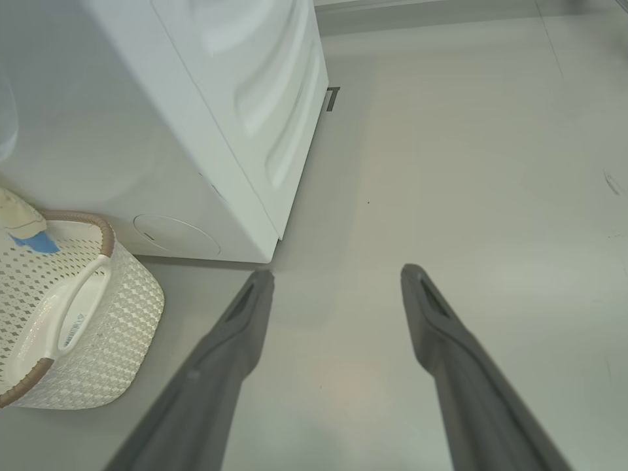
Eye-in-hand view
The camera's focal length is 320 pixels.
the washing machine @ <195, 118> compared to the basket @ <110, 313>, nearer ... washing machine
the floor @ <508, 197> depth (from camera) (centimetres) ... 44.9
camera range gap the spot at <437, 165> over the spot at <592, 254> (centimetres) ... 13.4
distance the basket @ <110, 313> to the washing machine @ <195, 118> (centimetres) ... 24.7
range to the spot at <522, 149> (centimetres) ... 48.9
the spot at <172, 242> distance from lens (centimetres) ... 44.3
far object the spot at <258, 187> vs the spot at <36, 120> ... spot at <258, 187>
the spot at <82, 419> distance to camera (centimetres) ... 42.2
